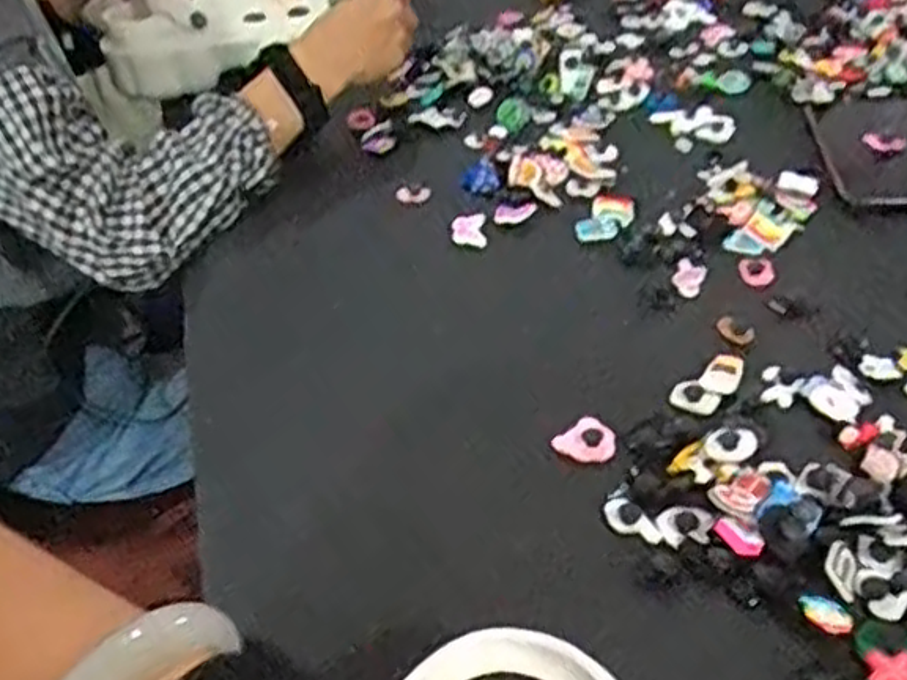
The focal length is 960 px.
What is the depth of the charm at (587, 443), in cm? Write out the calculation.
Edges: (550, 443), (616, 443)
True size ≈ 3.6 cm
Size in pixels = 616 − 550 = 66 px
Depth = focal length × true size / size in pixels = 960 × 3.6 / 66 = 52.4 cm
